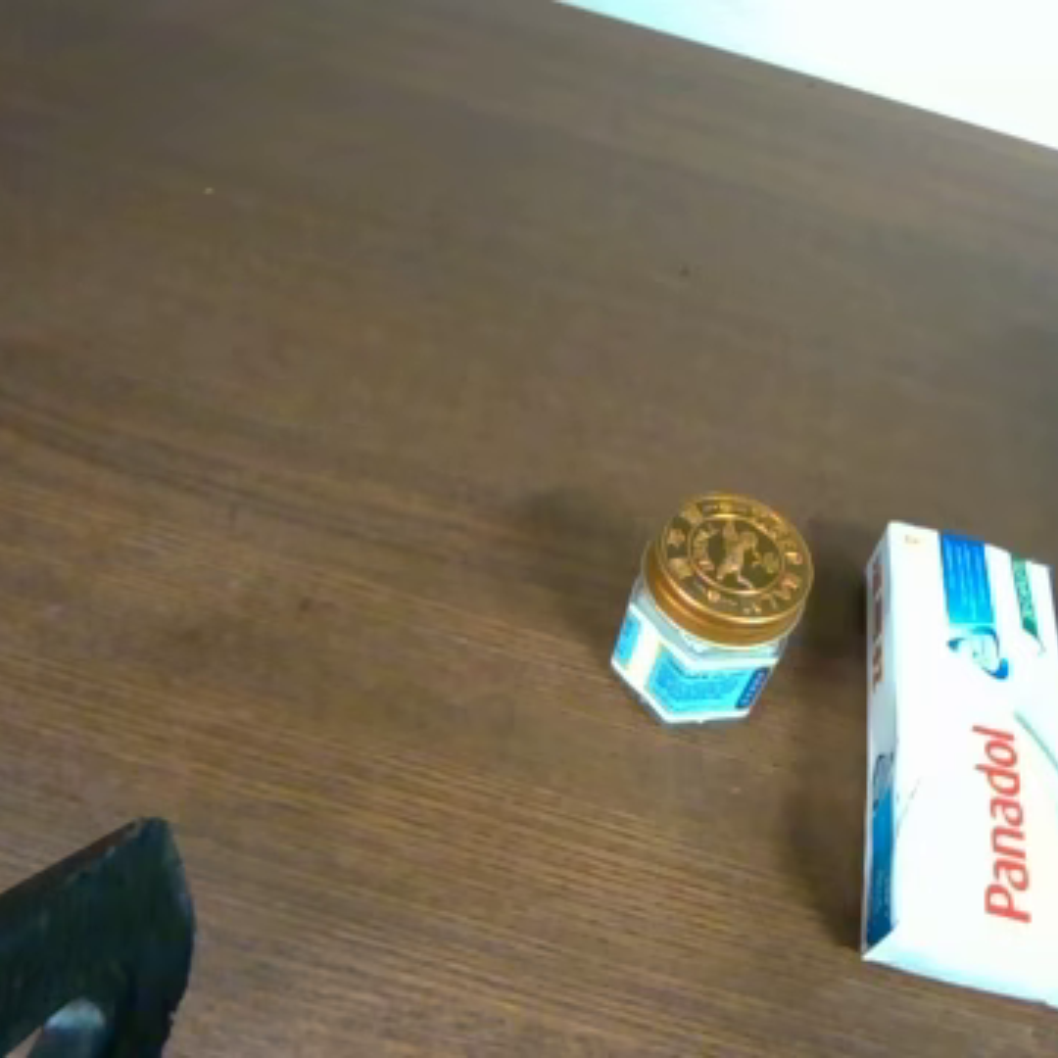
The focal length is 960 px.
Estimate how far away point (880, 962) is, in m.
0.222
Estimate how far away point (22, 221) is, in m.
0.330
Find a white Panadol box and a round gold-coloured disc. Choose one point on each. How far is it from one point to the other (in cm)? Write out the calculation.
White Panadol box: pixel (980, 847), depth ≈ 21.6 cm
Round gold-coloured disc: pixel (730, 559), depth ≈ 22.4 cm
Gap across the image ≈ 8.6 cm
Depth gap = 22.4 - 21.6 = 0.8 cm
Total distance = √(gap across the image² + depth gap²) = √(8.6² + 0.8²) = 8.6 cm
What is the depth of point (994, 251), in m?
0.462
